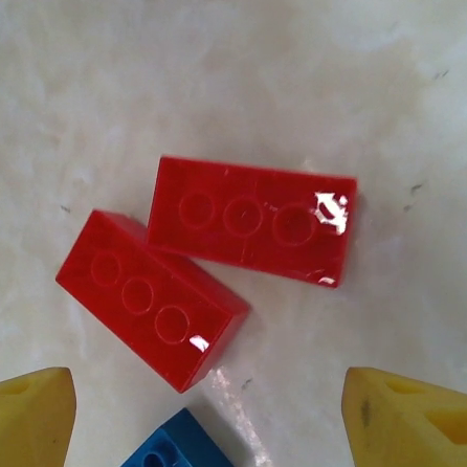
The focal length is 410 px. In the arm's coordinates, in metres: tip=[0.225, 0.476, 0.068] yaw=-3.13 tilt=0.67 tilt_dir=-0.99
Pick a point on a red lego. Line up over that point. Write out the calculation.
Red lego: pixel (267, 220)
Where the gripper would land: (270, 348)
Offset right in the picture ≈ 0.005 m
Offset up in the picture ≈ 0.042 m
Picture right, in the arm's axes = (cos(yaw), sin(yaw)) = (cos(-3.13), sin(-3.13)) = (-1.000, -0.012)
Picture up, in the arm's axes = (-sin(yaw), cos(yaw)) = (0.012, -1.000)
Move = offset right × picture right + offset up × picture up = 0.005 × (-1.000, -0.012) + 0.042 × (0.012, -1.000) = (-0.004, -0.042) m
Target = tip + move = (0.225, 0.476) + (-0.004, -0.042) = (0.221, 0.434) m
Length of the move = √((-0.004)² + (-0.042)²) = 0.042 m
Lined up before the move (within 0.02 m)? 0.042 ≥ 0.02, so no
